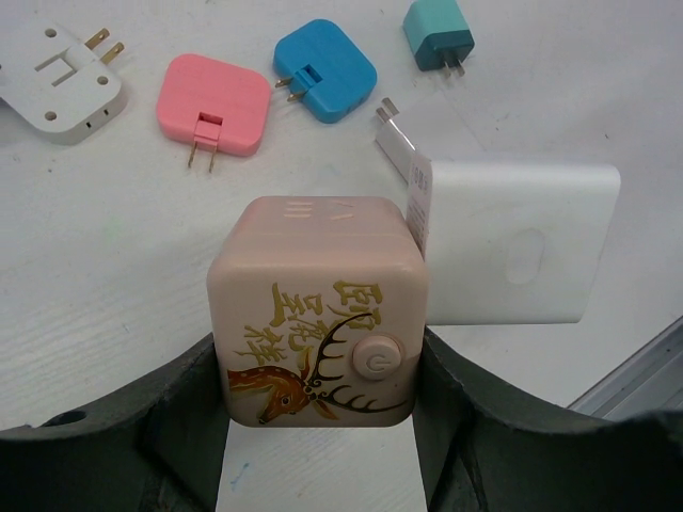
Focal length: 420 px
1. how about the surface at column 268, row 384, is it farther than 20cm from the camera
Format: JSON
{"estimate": false}
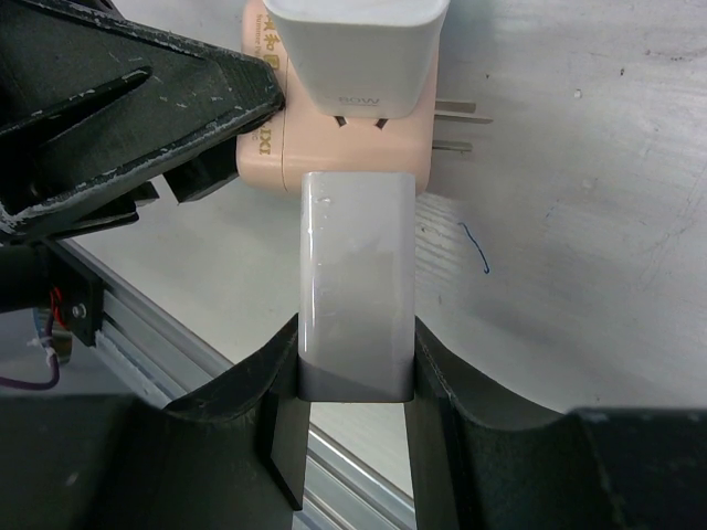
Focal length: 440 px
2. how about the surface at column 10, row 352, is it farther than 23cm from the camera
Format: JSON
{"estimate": true}
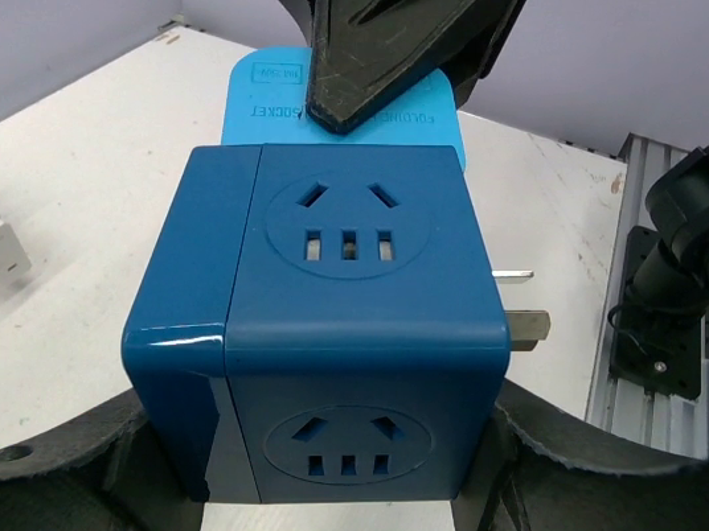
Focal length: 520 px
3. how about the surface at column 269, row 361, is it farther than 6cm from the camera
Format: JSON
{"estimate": true}
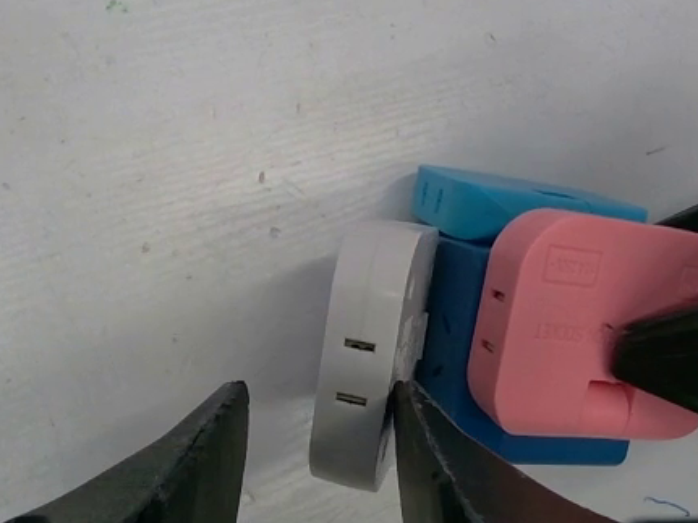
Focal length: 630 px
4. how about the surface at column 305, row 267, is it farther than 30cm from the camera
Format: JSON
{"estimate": false}
